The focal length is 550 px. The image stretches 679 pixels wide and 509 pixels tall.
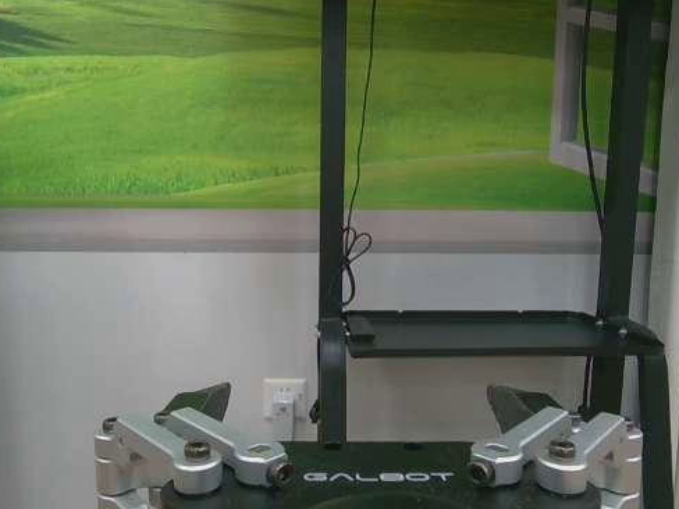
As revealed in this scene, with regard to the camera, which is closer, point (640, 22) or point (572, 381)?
point (640, 22)

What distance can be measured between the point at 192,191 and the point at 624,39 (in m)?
0.817

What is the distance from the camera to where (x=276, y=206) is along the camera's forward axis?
1.062m

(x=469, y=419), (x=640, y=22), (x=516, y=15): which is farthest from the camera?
(x=469, y=419)

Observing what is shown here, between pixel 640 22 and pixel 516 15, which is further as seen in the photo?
pixel 516 15

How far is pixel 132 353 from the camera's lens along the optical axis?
1.086 meters

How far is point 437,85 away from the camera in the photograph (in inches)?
41.15

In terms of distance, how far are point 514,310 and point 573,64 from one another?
19.23 inches

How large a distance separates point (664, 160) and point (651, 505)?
1.999 feet

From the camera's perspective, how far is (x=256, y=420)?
1.105 metres

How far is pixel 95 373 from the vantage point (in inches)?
42.87

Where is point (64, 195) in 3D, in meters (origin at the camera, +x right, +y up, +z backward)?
(-0.533, 0.114, -1.048)

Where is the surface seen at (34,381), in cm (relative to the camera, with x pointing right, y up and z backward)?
(-62.3, -26.0, -108.7)

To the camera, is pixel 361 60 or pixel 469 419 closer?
pixel 361 60

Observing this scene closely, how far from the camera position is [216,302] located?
107.9 centimetres

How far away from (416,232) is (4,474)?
98.9cm

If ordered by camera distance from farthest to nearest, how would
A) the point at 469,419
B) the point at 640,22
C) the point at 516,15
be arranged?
the point at 469,419, the point at 516,15, the point at 640,22

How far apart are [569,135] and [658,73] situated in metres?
0.198

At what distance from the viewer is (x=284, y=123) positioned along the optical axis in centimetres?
104.5

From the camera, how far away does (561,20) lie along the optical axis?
3.403 feet

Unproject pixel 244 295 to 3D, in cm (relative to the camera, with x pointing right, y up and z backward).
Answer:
(-19.0, -8.2, -107.9)

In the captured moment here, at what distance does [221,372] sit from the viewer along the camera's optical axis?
109.2cm

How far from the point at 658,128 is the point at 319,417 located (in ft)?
2.755
